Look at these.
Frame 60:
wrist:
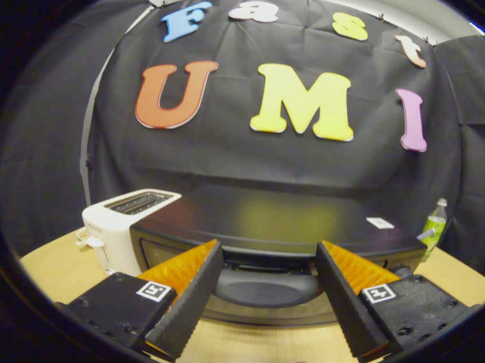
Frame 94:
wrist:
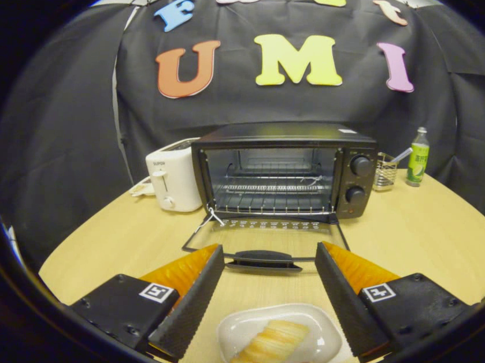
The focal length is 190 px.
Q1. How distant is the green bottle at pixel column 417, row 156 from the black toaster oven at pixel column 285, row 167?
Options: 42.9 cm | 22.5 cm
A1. 42.9 cm

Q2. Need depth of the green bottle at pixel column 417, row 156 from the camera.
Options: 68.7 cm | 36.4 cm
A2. 36.4 cm

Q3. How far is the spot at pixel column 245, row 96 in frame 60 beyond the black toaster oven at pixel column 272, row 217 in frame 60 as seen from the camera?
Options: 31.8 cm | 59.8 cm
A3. 31.8 cm

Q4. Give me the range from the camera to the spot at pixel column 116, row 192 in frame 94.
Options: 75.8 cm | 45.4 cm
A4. 75.8 cm

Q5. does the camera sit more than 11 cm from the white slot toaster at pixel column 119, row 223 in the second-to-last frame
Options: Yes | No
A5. Yes

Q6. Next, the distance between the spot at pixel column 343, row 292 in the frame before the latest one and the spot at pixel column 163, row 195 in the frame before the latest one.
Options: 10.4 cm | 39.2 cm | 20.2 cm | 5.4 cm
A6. 39.2 cm

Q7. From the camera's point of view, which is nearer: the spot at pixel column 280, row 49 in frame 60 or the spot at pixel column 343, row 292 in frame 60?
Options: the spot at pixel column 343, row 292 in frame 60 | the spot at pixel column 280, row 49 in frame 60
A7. the spot at pixel column 343, row 292 in frame 60

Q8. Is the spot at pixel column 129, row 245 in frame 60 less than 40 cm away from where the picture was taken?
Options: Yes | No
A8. Yes

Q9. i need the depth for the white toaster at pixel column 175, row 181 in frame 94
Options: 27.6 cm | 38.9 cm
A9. 38.9 cm

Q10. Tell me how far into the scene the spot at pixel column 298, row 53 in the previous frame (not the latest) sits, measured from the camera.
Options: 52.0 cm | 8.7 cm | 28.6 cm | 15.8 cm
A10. 52.0 cm

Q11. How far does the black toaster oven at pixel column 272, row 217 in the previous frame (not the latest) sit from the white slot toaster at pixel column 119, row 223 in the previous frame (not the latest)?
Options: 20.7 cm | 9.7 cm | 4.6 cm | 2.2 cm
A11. 20.7 cm

